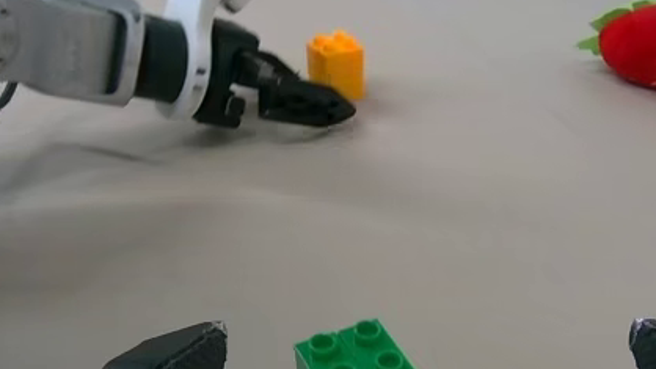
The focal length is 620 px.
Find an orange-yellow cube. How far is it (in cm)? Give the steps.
Location: (335, 54)
Opposite edges: (309, 66), (363, 64)
Apparent size = √((363 − 309)² + (66 − 64)²) = 54 px
Actual size ≈ 3.9 cm
Distance = focal length × actual size / apparent size = 620 × 3.9 / 54 = 44.8 cm
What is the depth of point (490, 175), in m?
0.376
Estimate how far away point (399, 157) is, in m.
0.390
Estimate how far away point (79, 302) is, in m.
0.277
